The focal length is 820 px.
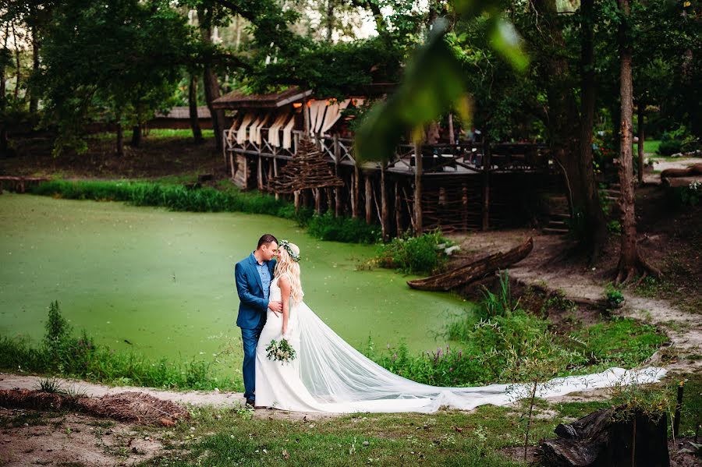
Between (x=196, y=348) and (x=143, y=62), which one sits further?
(x=143, y=62)

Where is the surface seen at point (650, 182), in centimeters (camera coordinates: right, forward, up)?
(675, 1844, 114)

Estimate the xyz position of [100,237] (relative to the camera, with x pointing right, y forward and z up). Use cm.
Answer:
(-639, 2088, -10)

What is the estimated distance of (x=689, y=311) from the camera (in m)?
11.1

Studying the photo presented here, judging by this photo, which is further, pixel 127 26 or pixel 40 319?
pixel 127 26

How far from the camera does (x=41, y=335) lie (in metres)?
11.9

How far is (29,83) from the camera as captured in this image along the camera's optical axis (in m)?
14.1

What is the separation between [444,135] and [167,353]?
15.9 meters

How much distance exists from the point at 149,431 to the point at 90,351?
424 centimetres

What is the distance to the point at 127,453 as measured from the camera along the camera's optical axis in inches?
225

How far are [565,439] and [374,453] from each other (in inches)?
51.5

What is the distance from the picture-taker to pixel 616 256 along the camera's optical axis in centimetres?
1399

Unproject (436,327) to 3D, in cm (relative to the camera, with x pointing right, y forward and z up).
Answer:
(130, 1251, -143)

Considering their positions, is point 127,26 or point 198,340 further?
point 127,26

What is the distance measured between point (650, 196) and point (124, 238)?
12.5 m

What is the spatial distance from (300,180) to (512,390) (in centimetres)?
1332

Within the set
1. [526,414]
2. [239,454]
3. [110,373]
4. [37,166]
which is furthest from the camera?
[37,166]

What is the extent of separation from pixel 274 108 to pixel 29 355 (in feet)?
64.9

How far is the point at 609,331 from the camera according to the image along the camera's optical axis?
10883 millimetres

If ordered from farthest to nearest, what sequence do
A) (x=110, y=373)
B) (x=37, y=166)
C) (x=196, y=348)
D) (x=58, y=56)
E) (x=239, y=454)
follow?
(x=37, y=166), (x=58, y=56), (x=196, y=348), (x=110, y=373), (x=239, y=454)

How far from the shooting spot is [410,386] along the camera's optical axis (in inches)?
320

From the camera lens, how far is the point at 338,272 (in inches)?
663

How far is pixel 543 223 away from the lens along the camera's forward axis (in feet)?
61.9
